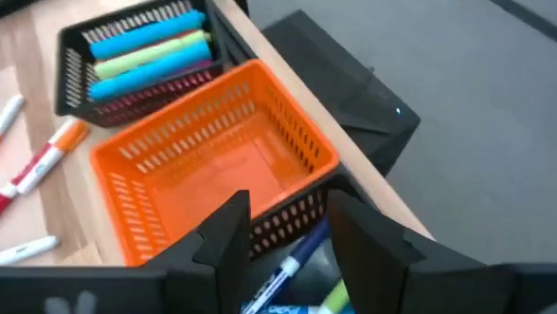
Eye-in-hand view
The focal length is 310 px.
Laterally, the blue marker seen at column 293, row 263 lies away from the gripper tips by 0.013m to the right.
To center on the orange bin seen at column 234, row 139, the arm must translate left.
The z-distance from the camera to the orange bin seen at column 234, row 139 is 0.281m.
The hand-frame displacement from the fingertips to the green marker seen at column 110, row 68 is 0.162m to the left, 0.021m up and 0.221m forward.
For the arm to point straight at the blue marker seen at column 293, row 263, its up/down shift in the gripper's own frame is 0.095m down.
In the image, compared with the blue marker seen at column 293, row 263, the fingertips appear higher.
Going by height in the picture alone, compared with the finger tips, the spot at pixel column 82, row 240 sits lower.
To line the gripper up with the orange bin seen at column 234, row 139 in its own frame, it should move 0.034m to the left and 0.037m down.
